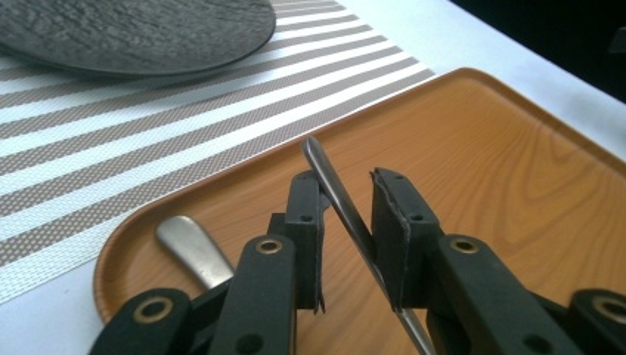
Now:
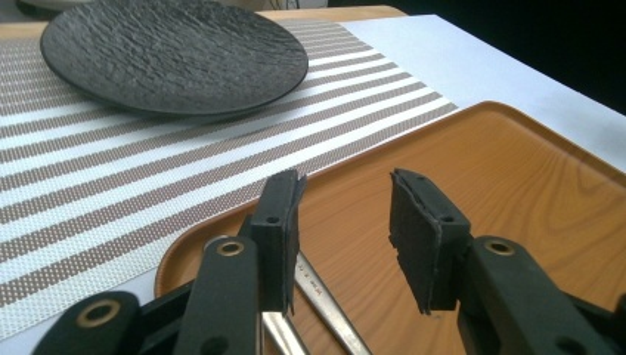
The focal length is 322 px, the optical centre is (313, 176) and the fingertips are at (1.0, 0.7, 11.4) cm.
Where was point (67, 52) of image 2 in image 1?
out of view
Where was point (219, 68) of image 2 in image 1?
[172, 23]
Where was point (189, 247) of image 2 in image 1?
[138, 232]
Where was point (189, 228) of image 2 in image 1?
[138, 209]
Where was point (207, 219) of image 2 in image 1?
[161, 198]
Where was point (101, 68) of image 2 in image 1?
[18, 16]
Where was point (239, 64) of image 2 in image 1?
[197, 19]
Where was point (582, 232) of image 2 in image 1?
[557, 201]
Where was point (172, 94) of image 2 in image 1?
[113, 51]
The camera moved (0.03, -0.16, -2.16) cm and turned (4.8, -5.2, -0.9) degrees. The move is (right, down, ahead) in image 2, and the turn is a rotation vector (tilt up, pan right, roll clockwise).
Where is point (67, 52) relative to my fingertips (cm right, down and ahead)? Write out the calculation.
In image 1: out of view, so can't triangulate
Depth ≈ 23.5 cm
Right of the camera ≈ -18.3 cm
Down from the camera ≈ -9.2 cm
From the fingertips = (right, down, depth) - fingertips = (-18.3, -9.2, 23.5) - (1.0, 0.7, 11.4) = (-19.3, -9.9, 12.1) cm
Is that point where the fingertips would close? no
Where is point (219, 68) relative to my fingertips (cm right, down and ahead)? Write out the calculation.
In image 1: (172, 23)
Lens distortion: small, but the shift is too small to rely on once the turn is undone
Depth ≈ 28.3 cm
Right of the camera ≈ -8.4 cm
Down from the camera ≈ -9.6 cm
From the fingertips = (right, down, depth) - fingertips = (-8.4, -9.6, 28.3) - (1.0, 0.7, 11.4) = (-9.4, -10.3, 16.9) cm
Is that point where the fingertips would close? no
